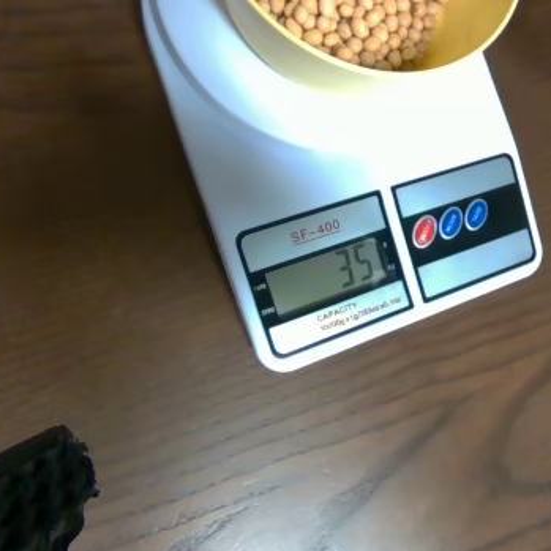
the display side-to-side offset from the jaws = Right: 0.1 inches
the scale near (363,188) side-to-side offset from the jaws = Right: 0.5 inches
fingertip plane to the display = 5.2 inches
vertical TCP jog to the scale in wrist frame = Up: 0.4 inches
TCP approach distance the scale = 5.9 inches
